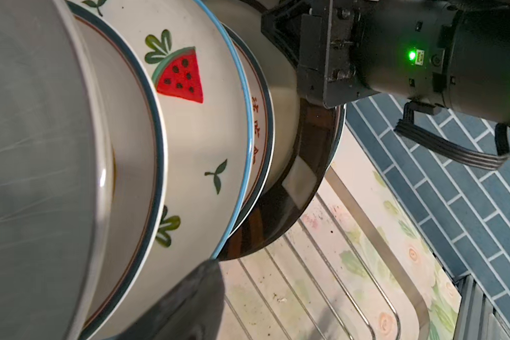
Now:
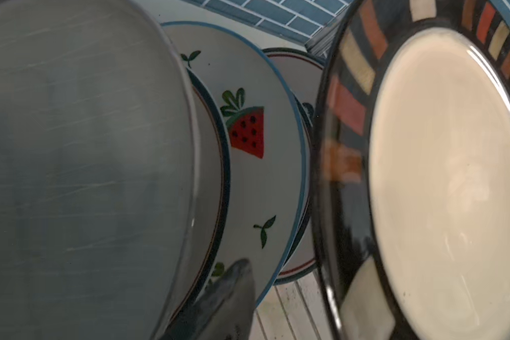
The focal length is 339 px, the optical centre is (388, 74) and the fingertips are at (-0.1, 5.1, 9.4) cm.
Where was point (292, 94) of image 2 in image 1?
[225, 28]
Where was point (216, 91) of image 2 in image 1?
[137, 37]
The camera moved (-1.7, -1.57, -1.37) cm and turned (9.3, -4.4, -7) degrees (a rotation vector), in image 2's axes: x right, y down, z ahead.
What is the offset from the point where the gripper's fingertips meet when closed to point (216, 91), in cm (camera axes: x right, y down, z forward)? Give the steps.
Same point in image 1: (137, 37)
Lens distortion: small
Corrected for the turn = (137, 37) rotated by (-9.3, 4.4, 7) degrees = (180, 66)
Parallax in x = 180 - 216 = -36 px
Pixels from centre = 180 - 388 = -208 px
Depth = (focal length * move right - pixels from centre * move ahead) / parallax = (339 * (-1.7) - (-208) * (-1.37)) / (-36) = (-576.3 - 284.96) / (-36) = -861.26 / (-36) = 23.9 cm
Right of the camera = (x - centre x) * depth / focal length = (216 - 388) * 23.9 / 339 = -12.1 cm
Down from the camera = (y - centre y) * depth / focal length = (91 - 74) * 23.9 / 339 = 1.2 cm
From the fingertips = (right, down, depth) - fingertips = (-12.1, 1.2, 23.9) - (-0.1, 5.1, 9.4) = (-12.0, -3.9, 14.5) cm
Would closing now pinch that exact spot? no
